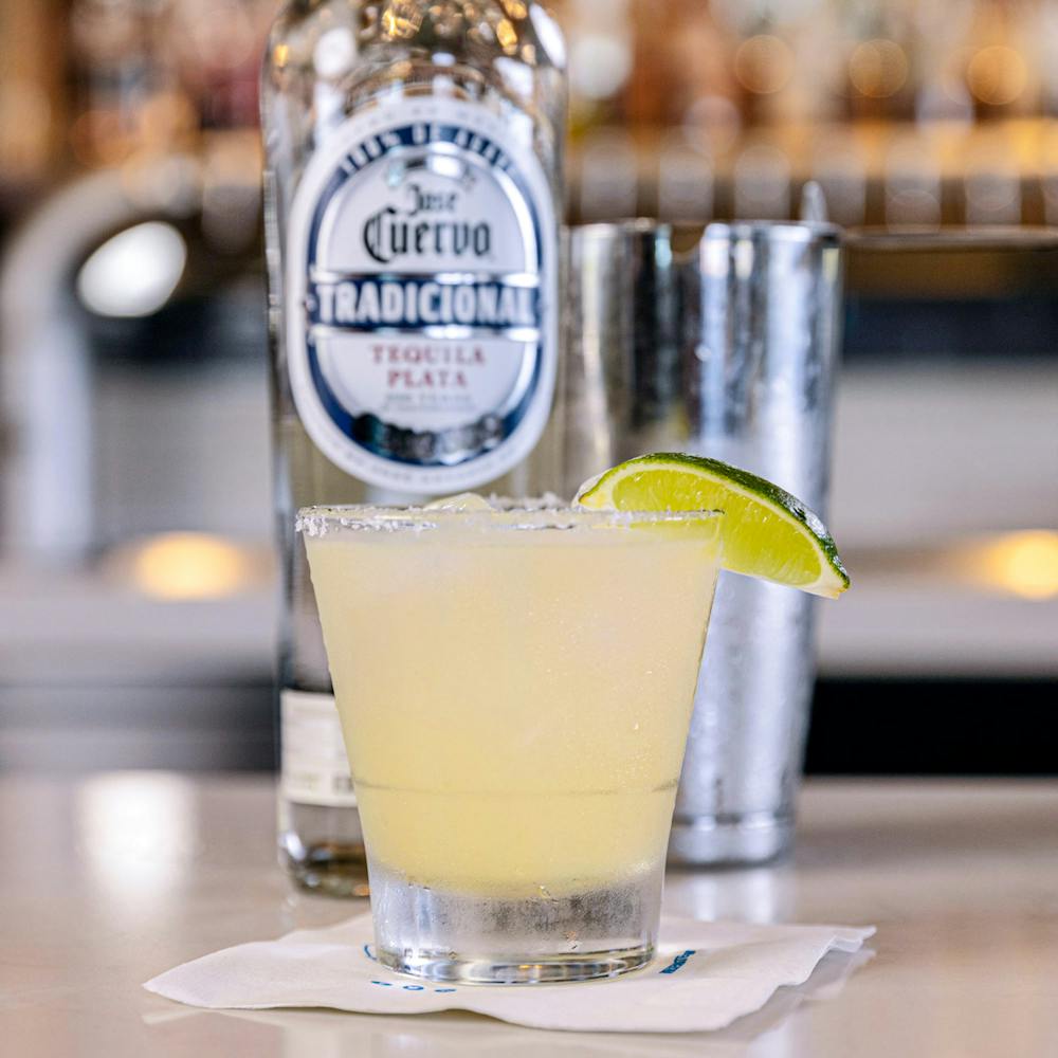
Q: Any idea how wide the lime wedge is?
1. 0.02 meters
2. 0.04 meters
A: 1
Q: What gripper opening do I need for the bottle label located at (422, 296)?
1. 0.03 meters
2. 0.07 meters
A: 2
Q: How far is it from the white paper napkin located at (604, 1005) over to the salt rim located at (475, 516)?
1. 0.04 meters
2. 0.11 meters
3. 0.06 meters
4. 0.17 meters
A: 2
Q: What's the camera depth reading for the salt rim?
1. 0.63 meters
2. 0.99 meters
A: 1
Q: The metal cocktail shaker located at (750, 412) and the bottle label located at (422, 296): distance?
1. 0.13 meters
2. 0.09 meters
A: 2
